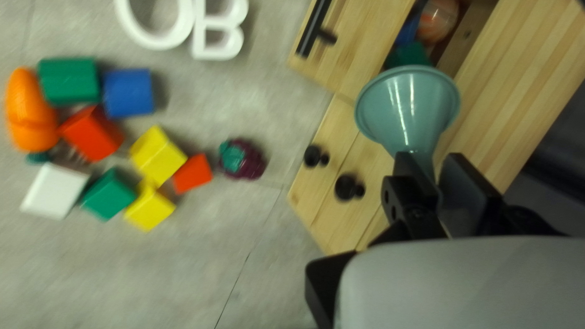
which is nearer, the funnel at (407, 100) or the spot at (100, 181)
funnel at (407, 100)
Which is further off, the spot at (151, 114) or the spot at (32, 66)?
spot at (151, 114)
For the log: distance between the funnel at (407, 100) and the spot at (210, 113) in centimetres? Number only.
26.3
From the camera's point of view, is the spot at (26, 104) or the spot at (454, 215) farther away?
spot at (26, 104)
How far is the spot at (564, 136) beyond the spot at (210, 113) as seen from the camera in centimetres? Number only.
18.7
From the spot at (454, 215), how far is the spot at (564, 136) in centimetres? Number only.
59.3
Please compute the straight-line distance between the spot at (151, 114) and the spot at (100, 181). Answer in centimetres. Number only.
8.9
